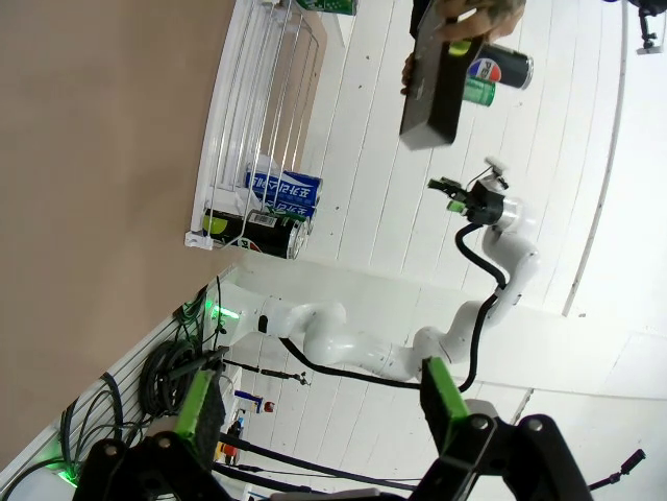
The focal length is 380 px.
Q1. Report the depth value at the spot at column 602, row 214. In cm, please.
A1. about 197.3 centimetres

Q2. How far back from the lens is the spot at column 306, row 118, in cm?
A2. about 105.0 centimetres

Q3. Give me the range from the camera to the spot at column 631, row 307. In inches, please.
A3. about 81.6 inches

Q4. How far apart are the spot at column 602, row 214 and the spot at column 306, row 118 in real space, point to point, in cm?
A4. about 202.9 centimetres

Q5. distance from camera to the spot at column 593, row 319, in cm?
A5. about 210.8 centimetres

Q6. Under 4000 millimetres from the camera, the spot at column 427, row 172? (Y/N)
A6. Y

